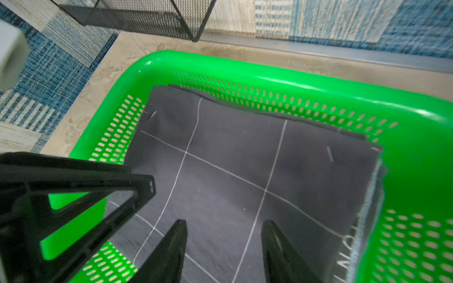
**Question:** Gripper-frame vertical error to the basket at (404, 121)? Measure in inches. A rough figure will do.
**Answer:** up by 2

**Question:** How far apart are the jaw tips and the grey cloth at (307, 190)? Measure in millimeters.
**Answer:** 87

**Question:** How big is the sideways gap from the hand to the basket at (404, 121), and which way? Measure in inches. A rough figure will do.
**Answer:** right by 6

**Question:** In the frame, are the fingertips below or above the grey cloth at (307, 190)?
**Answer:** Below

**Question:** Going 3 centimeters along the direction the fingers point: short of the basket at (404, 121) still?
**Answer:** Yes

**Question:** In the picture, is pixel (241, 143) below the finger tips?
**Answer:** No

